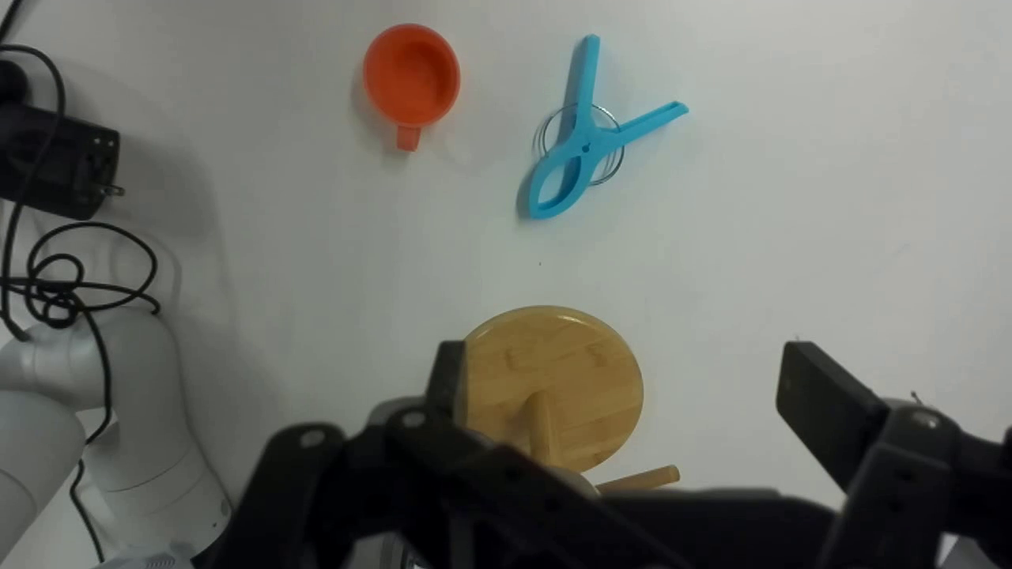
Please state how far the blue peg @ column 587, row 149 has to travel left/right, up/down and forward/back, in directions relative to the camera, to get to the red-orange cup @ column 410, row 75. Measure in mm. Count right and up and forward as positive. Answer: -114, 42, -21
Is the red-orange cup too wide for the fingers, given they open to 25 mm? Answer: Yes.
